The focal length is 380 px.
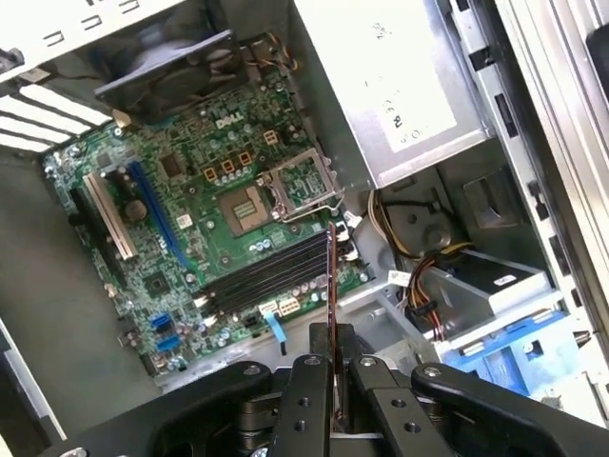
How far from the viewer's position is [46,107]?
0.913 ft

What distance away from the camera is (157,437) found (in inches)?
3.12

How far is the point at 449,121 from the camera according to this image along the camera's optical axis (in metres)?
0.229

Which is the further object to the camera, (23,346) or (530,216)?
(23,346)

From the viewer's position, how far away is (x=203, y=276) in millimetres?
373

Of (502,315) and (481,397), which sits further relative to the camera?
(502,315)

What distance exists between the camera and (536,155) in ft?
0.726

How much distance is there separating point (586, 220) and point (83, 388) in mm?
367

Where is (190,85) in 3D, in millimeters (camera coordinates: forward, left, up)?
(268, 82, 106)

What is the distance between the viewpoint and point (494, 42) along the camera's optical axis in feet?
0.702

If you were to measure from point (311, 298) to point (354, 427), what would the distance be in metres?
0.264

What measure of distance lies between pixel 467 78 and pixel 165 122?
0.879ft

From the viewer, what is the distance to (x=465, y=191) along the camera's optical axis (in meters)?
0.235

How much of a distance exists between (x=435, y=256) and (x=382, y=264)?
70 millimetres

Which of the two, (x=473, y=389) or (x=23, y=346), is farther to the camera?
(x=23, y=346)

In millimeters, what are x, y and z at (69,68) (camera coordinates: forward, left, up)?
(223, 141, 99)

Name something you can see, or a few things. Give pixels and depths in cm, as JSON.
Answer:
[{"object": "power supply", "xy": [400, 86], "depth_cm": 22.5}]

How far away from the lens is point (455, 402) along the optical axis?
9.8 centimetres
